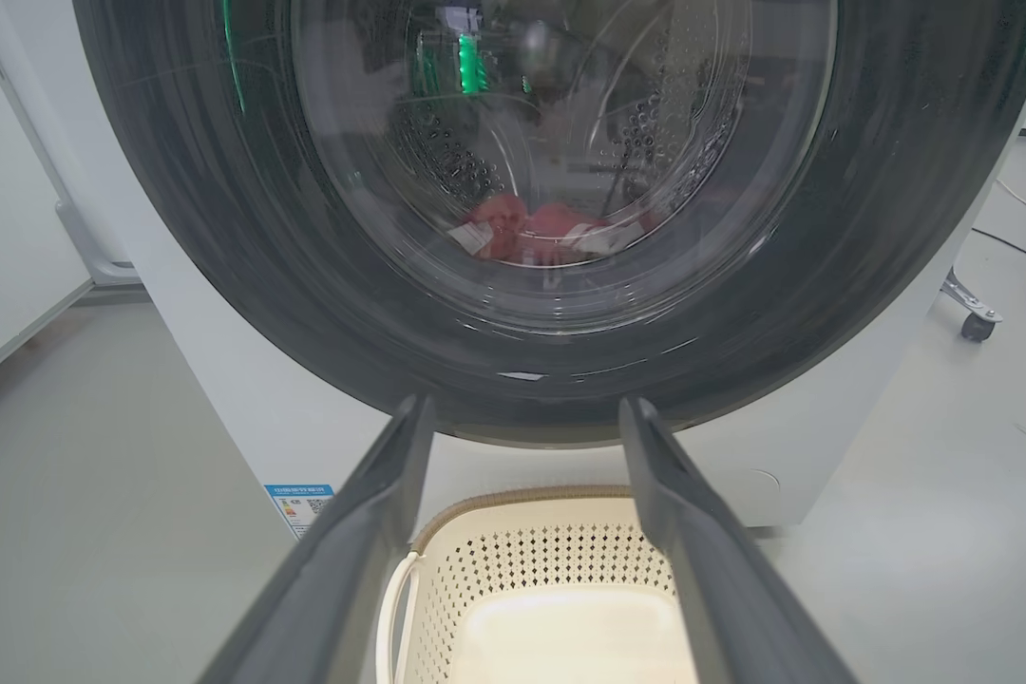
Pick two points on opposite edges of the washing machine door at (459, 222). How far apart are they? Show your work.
Physical span ≈ 44.4 cm
Opposite edges: (164, 222), (955, 222)
Span in pixels = 955 - 164 = 791 px
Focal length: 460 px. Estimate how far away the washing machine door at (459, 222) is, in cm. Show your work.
Depth = focal length * physical span / span in pixels = 460 * 44.4 / 791 = 25.8 cm
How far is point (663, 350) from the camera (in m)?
0.32
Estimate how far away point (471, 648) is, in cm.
44.4
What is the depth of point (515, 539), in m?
0.45
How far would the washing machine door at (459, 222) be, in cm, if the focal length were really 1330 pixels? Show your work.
Depth = focal length * physical span / span in pixels = 1330 * 44.4 / 791 = 74.7 cm
